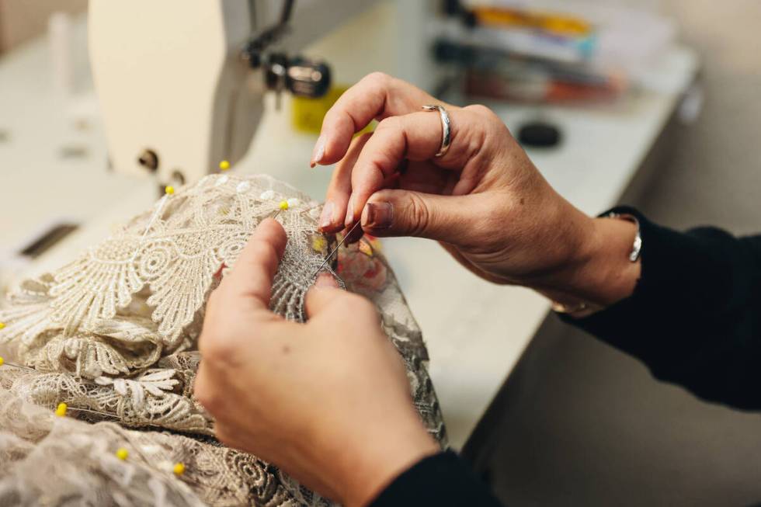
Q: How long does the silver ring measure from end to end?
A: 2.0 centimeters
Q: How far away from the viewer does the silver ring sit?
A: 45.9 centimeters
